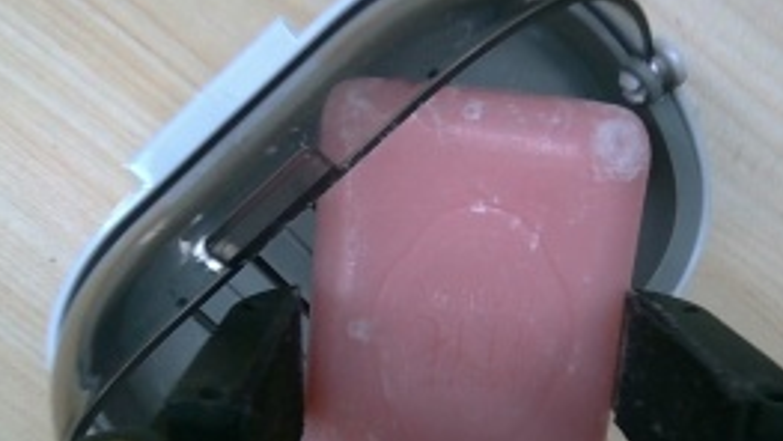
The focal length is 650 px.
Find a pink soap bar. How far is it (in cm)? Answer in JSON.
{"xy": [477, 245], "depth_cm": 9.1}
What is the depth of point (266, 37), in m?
0.160
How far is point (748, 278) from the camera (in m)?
0.163
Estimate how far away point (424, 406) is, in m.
0.095
